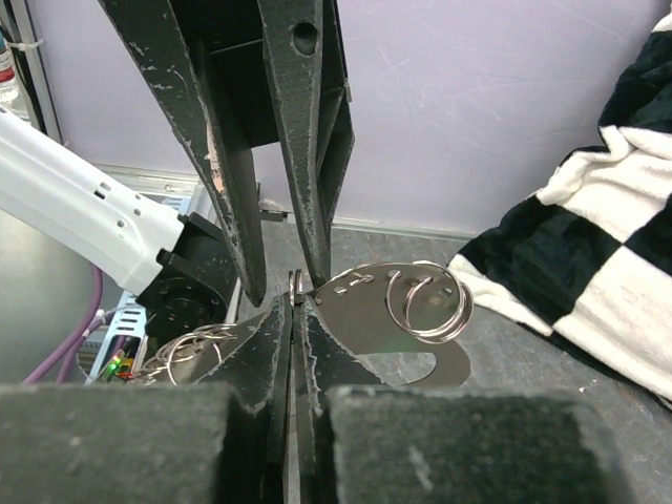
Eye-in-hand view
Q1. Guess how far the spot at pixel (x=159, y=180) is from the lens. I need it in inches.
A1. 25.7 inches.

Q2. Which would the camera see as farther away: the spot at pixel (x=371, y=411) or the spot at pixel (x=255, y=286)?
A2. The spot at pixel (x=255, y=286).

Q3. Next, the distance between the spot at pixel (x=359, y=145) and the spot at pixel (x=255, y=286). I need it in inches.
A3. 21.0 inches.

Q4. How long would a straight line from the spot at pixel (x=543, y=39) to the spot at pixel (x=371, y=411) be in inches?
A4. 25.7 inches.

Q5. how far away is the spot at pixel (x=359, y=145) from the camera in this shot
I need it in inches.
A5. 25.8 inches.

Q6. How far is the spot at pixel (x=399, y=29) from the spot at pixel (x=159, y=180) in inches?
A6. 15.2 inches.

